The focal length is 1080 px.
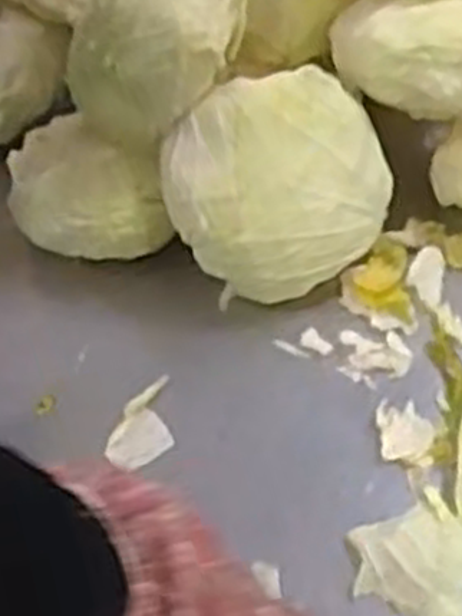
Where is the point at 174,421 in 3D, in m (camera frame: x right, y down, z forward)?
(-0.038, 0.078, 0.745)

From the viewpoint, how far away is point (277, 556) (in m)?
0.667

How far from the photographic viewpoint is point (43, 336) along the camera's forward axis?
0.819 metres

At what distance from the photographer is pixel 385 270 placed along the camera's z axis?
2.625ft

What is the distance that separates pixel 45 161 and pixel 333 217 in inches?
8.90

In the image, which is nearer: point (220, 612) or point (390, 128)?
point (220, 612)

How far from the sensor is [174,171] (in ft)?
2.420

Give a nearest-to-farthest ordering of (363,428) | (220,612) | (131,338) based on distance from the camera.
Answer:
(220,612), (363,428), (131,338)

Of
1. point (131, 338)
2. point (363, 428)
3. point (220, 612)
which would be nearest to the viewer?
point (220, 612)

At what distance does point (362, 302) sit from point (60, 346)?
224 mm

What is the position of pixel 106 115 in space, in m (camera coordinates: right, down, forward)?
(-0.088, -0.138, 0.783)

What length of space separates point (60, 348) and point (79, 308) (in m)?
0.043

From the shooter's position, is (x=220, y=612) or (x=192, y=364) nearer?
(x=220, y=612)

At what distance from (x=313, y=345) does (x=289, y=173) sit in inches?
4.87

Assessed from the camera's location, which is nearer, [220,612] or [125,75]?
[220,612]

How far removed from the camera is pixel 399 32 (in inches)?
29.97

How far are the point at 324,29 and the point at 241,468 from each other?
0.361 meters

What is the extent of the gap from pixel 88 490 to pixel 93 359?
0.386 m

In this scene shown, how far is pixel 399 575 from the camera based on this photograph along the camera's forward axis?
2.106 ft

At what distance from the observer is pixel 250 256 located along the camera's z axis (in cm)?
75.3

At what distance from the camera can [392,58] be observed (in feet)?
2.487

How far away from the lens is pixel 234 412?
0.742m

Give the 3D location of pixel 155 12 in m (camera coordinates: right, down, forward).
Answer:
(-0.049, -0.196, 0.720)
